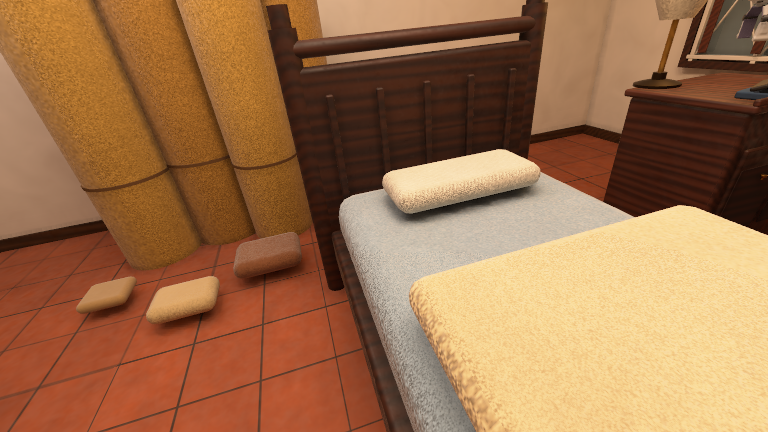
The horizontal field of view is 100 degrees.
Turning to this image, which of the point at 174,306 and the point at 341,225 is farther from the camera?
the point at 174,306

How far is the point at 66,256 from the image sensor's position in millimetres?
2237

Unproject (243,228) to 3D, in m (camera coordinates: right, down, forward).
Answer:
(-0.952, 0.085, 2.190)

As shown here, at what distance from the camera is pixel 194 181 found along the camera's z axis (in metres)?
1.946

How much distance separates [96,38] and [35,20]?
0.200m

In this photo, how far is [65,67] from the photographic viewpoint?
4.817 ft

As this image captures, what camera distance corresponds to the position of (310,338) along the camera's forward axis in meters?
1.424

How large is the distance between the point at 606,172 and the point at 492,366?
8.894ft

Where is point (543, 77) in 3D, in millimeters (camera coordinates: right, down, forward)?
(1498, -1301, 3036)

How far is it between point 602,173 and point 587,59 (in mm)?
1281

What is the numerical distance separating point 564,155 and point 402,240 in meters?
2.594

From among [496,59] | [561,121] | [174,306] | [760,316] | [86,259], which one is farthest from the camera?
[561,121]

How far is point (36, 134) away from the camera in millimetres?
2144

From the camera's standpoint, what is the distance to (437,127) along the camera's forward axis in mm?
1433

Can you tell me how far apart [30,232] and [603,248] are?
3.522 m

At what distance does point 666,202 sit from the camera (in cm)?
153.3

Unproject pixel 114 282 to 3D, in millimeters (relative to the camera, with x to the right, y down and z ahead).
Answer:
(-1447, 357, 1736)

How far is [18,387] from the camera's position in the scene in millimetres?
1346

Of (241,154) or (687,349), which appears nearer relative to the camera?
(687,349)

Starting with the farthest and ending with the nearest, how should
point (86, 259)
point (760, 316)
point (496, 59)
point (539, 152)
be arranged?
point (539, 152)
point (86, 259)
point (496, 59)
point (760, 316)

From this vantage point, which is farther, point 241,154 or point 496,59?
point 241,154

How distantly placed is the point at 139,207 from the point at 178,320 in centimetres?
70.9

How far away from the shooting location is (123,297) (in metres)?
1.649
